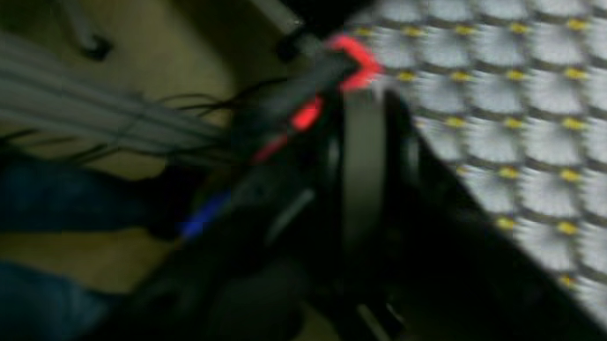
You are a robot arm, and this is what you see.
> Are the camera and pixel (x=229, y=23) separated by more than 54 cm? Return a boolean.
true
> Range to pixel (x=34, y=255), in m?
1.305 m
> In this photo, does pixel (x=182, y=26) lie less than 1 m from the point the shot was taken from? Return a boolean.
false
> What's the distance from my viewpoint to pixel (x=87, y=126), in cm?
54.6 cm
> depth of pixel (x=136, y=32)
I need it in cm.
127.3 cm
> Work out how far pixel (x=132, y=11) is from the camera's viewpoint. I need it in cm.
128.8 cm
